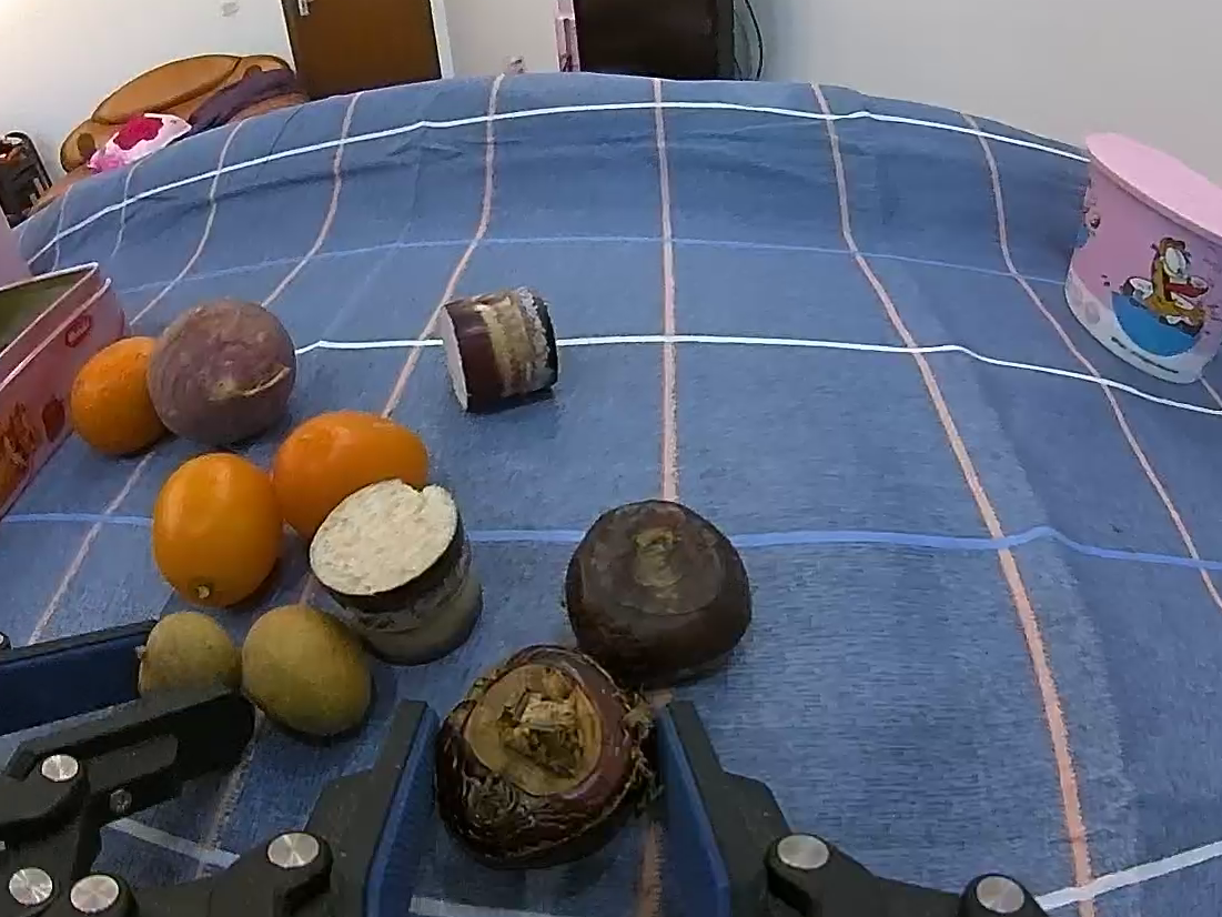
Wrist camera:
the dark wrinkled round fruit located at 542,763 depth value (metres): 0.10
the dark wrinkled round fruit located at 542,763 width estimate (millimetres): 34
